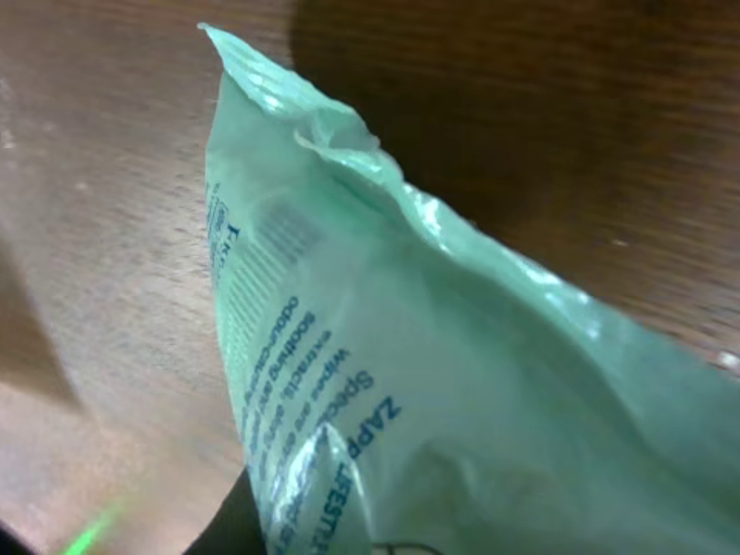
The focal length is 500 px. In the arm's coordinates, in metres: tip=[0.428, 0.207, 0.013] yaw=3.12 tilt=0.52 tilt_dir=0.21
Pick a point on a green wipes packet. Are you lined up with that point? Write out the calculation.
Green wipes packet: at (472, 417)
Where the gripper would land: (382, 399)
Error right in the picture ≈ 0.024 m
Error up in the picture ≈ 0.036 m (measured parallel to the ground, though from here the point appears below the landing spot)
Picture right, in the arm's axes = (cos(yaw), sin(yaw)) = (cos(3.12), sin(3.12)) = (-1.000, 0.022)
Picture up, in the arm's axes = (-sin(yaw), cos(yaw)) = (-0.022, -1.000)
Move = error right * picture right + error up * picture up = 0.024 * (-1.000, 0.022) + 0.036 * (-0.022, -1.000) = (-0.025, -0.035) m
New position = tip + move = (0.428, 0.207) + (-0.025, -0.035) = (0.403, 0.172) m
Length of the move = sqrt((-0.025)^2 + (-0.035)^2) = 0.043 m
Lined up (within 0.02 m)? 0.043 >= 0.02, so no
